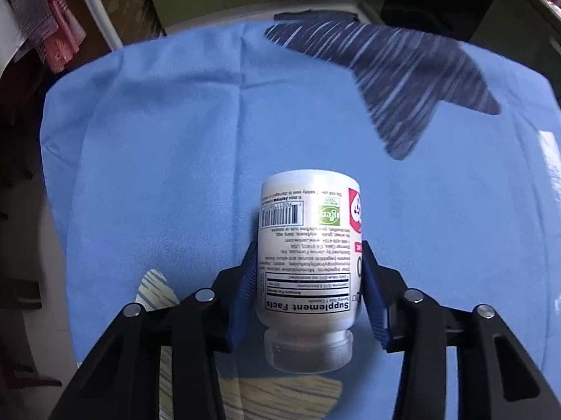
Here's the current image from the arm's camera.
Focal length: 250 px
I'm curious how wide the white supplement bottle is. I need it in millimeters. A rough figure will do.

43

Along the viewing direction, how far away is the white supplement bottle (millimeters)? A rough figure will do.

92

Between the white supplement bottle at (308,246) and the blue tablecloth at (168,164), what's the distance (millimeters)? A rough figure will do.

123

